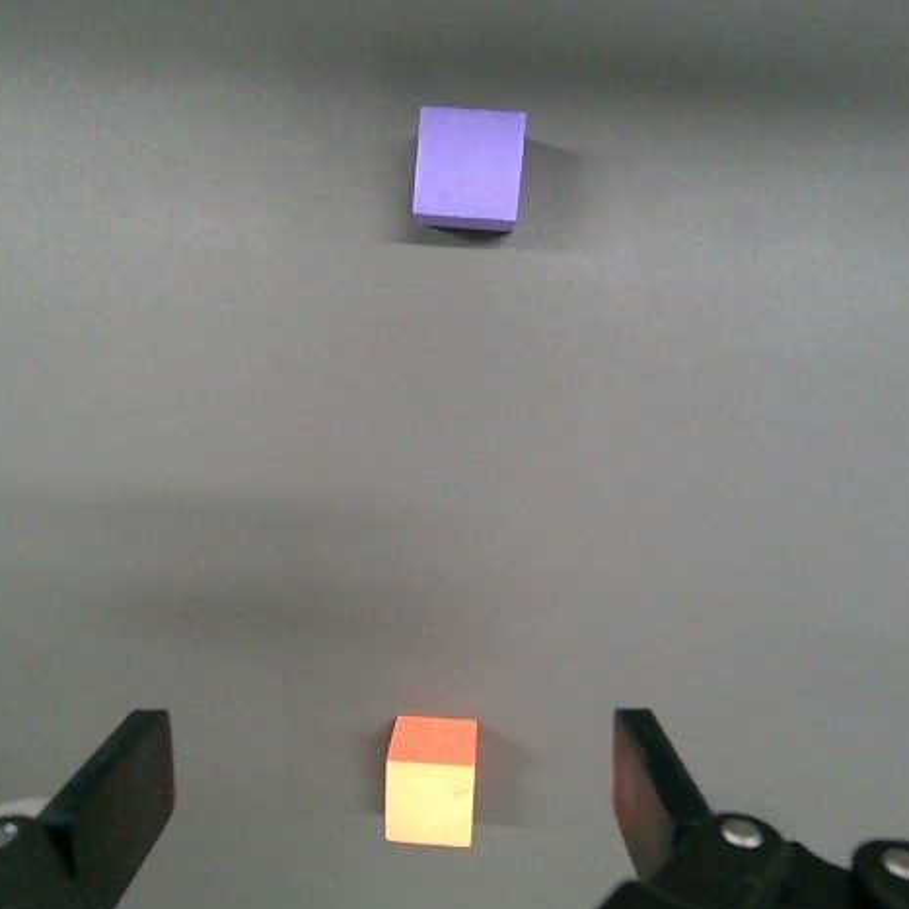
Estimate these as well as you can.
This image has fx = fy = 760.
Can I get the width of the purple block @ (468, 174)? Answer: About 0.060 metres.
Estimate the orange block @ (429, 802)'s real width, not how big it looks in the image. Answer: About 0.059 metres.
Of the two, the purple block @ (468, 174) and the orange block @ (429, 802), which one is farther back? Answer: The orange block.
